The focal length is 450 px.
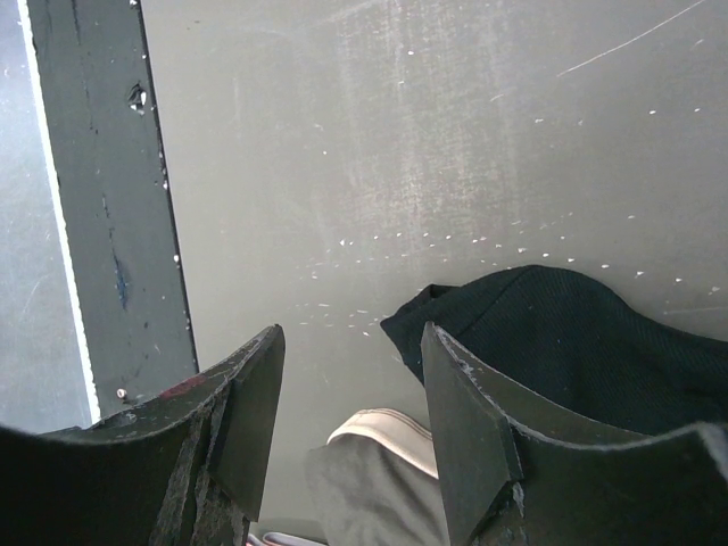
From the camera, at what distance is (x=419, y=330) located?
22.7 cm

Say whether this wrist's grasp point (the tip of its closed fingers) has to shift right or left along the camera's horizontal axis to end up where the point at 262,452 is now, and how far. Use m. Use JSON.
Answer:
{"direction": "left", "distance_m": 0.023}

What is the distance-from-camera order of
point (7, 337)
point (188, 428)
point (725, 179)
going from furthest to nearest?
point (7, 337) > point (725, 179) > point (188, 428)

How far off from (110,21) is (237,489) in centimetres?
36.9

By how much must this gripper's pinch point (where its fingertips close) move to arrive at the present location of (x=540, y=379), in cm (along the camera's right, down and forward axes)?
(8.8, 2.9, 6.2)

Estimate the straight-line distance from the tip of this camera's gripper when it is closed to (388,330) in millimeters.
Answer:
89

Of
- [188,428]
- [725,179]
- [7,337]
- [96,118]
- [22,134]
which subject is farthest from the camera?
[7,337]

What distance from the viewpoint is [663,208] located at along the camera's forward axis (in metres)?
0.20

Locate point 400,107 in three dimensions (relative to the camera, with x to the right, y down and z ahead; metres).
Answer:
(0.021, -0.094, 0.246)

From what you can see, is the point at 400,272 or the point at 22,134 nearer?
the point at 400,272

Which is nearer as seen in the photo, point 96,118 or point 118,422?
point 118,422

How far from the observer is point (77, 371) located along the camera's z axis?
38.0 cm

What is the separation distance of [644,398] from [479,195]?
121 millimetres

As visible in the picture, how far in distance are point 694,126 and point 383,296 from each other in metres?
0.17

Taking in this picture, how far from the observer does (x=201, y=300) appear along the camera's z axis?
1.057 ft

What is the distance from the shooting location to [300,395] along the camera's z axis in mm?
295

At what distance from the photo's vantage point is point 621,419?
19.2 cm

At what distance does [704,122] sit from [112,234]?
380 millimetres

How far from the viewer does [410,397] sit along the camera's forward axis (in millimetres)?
262

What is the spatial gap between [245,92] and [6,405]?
0.40 metres

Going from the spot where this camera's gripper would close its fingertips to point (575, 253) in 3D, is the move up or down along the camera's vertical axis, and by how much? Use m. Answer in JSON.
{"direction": "up", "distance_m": 0.032}

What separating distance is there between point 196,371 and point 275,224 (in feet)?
0.43

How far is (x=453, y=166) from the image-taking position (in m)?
0.24

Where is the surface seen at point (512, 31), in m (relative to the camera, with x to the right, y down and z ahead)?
(0.074, -0.121, 0.218)

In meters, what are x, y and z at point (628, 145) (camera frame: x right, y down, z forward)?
(0.122, -0.061, 0.203)

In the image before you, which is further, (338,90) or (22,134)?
(22,134)

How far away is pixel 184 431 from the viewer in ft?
0.22
